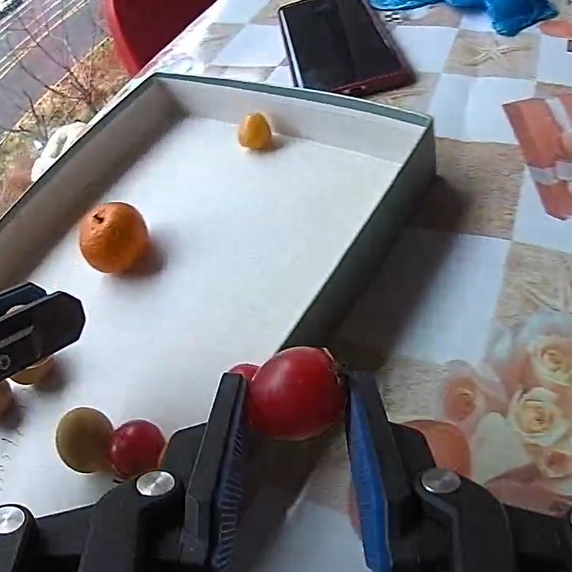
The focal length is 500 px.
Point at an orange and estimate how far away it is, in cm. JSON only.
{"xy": [111, 231], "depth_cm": 23.6}
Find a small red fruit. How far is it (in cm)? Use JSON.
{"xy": [295, 391], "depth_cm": 10.8}
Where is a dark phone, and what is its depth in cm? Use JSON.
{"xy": [340, 48], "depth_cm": 33.2}
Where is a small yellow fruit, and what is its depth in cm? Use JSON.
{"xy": [255, 129], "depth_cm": 28.1}
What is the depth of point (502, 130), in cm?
25.3
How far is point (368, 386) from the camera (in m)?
0.108
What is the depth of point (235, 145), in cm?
30.0
